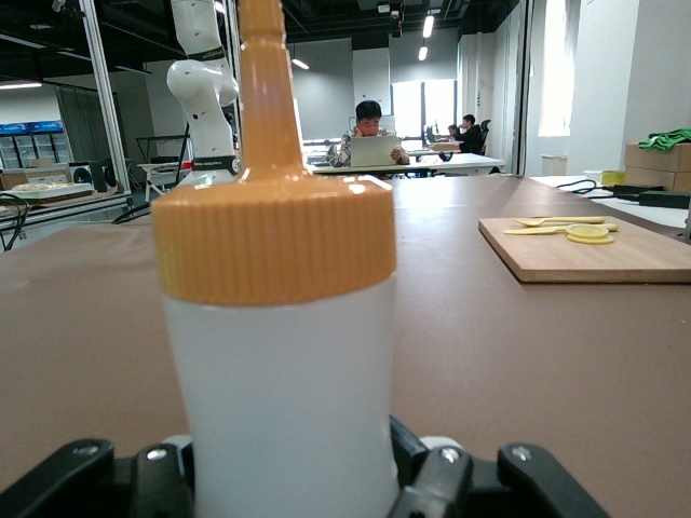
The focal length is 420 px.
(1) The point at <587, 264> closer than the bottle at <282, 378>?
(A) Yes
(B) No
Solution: (B)
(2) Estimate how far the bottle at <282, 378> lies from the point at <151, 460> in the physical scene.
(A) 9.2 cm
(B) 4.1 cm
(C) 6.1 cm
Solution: (C)
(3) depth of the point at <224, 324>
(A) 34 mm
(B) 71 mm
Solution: (B)
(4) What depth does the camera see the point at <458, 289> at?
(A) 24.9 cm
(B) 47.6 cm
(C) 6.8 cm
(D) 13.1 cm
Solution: (B)
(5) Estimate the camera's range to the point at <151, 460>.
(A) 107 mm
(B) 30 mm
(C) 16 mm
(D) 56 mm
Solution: (A)
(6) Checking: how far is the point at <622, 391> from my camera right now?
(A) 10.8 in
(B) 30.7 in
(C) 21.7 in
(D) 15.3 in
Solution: (A)
